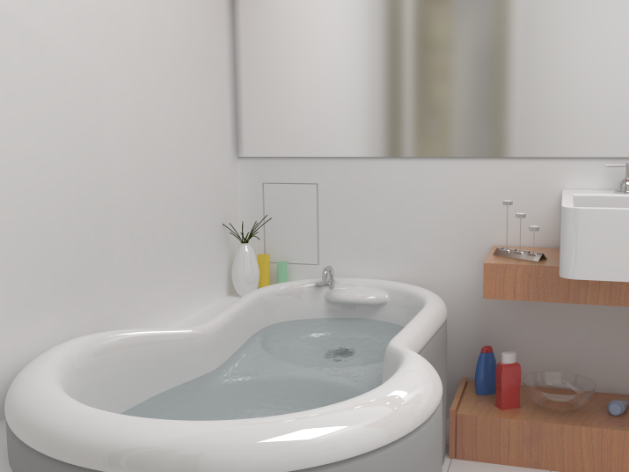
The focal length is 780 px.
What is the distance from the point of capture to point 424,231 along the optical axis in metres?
3.03

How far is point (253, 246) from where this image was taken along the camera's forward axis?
10.7 feet

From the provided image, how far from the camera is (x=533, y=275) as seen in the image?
8.48 ft

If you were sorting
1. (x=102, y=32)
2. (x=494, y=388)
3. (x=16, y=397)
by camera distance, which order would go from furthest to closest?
1. (x=494, y=388)
2. (x=102, y=32)
3. (x=16, y=397)

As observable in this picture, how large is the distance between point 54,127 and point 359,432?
1.17 meters

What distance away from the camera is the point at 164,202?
2.64m

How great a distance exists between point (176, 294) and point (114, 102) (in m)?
0.74

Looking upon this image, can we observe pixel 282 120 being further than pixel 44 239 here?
Yes

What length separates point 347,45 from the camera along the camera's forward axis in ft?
9.87

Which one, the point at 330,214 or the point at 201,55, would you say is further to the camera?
the point at 330,214

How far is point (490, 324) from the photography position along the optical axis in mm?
3013

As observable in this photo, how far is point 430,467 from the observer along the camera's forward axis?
1.66 metres

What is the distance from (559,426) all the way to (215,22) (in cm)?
192

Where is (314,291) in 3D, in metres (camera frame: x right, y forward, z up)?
(0.00, 3.04, -0.22)

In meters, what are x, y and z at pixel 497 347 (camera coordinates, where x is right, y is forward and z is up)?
(0.71, 3.02, -0.43)

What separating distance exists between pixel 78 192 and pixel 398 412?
1.13 meters

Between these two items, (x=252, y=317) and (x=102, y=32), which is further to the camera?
(x=252, y=317)

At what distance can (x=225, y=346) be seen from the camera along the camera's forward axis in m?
2.51

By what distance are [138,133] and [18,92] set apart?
575 mm

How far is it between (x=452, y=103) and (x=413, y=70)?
0.64 ft

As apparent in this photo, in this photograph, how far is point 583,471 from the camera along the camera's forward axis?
2.63 metres

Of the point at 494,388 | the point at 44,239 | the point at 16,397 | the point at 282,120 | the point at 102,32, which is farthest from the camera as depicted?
the point at 282,120

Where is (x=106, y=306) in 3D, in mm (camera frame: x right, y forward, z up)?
(-619, 2318, -208)
